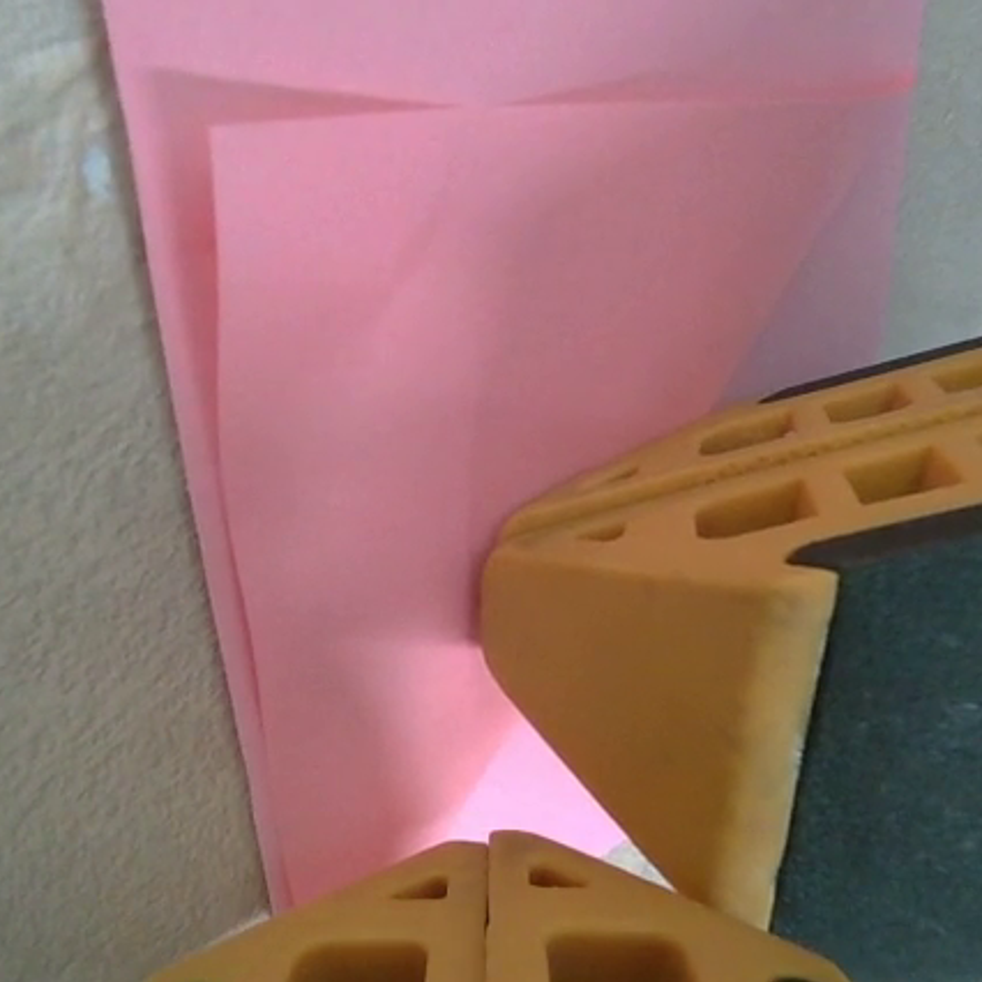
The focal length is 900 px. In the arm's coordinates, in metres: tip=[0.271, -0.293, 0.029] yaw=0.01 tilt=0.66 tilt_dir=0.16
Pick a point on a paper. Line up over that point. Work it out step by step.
Paper: at (508, 393)
Where the gripper would land: (416, 814)
Gap right in the image ≈ 0.011 m
Gap up in the image ≈ 0.048 m
Image right, in the arm's axes = (cos(yaw), sin(yaw)) = (cos(0.01), sin(0.01)) = (1.000, 0.010)
Image up, in the arm's axes = (-sin(yaw), cos(yaw)) = (-0.010, 1.000)
Move = gap right * image right + gap up * image up = 0.011 * (1.000, 0.010) + 0.048 * (-0.010, 1.000) = (0.011, 0.048) m
Target = tip + move = (0.271, -0.293) + (0.011, 0.048) = (0.282, -0.245) m
Distance to move = sqrt(0.011^2 + 0.048^2) = 0.049 m
Lined up before the move (within 0.02 m)? 0.049 >= 0.02, so no
